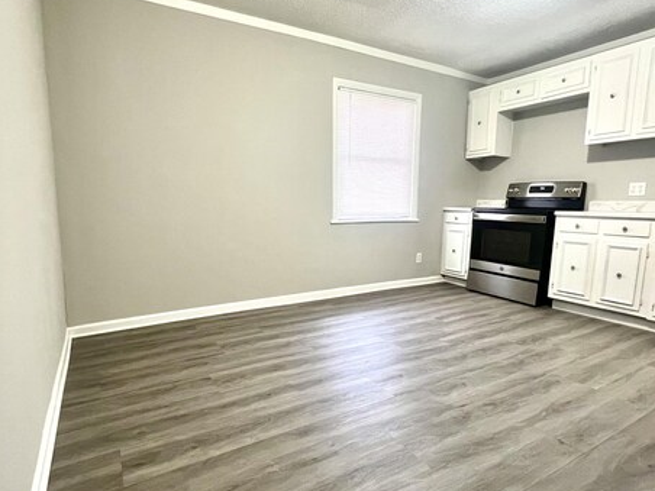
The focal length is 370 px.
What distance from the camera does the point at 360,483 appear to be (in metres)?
1.31

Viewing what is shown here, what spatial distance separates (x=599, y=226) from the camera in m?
3.33

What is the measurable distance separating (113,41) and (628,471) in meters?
3.81

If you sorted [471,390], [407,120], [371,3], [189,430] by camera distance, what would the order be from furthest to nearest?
[407,120] > [371,3] > [471,390] > [189,430]

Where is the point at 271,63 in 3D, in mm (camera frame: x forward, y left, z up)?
(3330, 515, 1639)

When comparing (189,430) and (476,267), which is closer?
(189,430)

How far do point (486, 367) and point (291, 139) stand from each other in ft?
8.23

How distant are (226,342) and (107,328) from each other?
0.99m

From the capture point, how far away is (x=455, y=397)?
192cm

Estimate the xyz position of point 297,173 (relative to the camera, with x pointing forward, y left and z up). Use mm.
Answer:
(3557, 300, 695)

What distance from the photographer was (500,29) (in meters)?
3.45

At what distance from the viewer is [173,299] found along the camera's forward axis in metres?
3.01

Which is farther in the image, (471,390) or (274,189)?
(274,189)

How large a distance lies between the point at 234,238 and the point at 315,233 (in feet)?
2.79

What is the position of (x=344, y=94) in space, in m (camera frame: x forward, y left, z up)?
(3.78, -0.16, 1.53)

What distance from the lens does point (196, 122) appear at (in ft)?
9.85

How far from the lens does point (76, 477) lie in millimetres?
1264

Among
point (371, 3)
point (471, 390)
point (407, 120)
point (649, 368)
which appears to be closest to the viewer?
point (471, 390)

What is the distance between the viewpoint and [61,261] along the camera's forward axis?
2.51 meters

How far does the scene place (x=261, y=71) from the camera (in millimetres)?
3280

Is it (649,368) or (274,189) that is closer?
(649,368)

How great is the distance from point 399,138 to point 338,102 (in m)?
0.89

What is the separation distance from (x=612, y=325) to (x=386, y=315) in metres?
1.90
